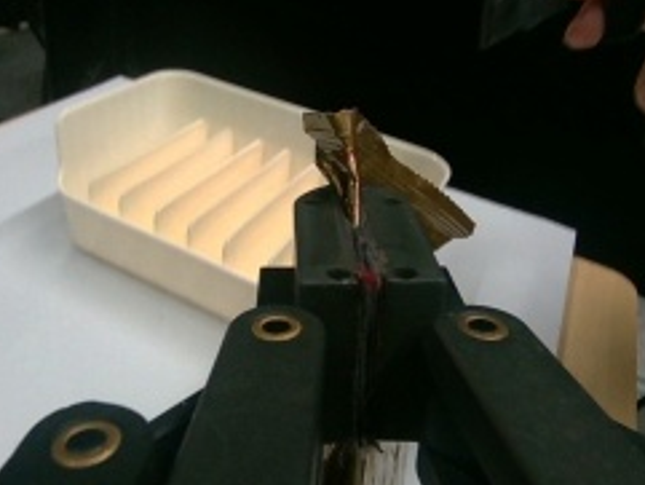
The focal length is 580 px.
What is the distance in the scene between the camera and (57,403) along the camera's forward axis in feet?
0.973

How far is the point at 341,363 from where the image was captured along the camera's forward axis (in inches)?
3.03

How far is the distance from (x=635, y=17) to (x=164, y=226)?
0.851 feet

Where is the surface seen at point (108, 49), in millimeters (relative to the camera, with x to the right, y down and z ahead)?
(-531, -478, 1383)

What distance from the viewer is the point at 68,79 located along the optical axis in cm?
150.7

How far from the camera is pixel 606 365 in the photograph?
1.373 ft

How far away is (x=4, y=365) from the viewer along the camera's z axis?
308 mm

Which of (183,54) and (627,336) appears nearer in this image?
(627,336)

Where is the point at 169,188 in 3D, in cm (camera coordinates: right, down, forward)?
(-10.0, -3.5, 37.2)

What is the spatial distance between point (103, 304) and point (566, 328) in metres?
0.329

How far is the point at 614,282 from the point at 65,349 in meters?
0.430

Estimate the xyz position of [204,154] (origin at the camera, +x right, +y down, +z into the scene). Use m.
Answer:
(-0.085, -0.064, 0.412)

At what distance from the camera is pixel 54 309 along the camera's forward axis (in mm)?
347

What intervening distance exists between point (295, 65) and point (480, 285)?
66.7 cm

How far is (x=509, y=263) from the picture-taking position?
0.468 meters

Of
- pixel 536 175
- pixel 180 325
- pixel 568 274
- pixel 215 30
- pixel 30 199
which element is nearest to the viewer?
pixel 180 325

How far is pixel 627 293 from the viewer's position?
1.611ft

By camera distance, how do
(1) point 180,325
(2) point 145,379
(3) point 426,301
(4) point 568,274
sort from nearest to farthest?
(3) point 426,301
(2) point 145,379
(1) point 180,325
(4) point 568,274

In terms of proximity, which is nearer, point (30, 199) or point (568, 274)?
point (30, 199)

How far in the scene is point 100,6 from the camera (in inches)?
52.69

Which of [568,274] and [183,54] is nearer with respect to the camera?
[568,274]

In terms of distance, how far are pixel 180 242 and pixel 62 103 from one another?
320 mm

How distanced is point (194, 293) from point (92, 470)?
1.012 feet
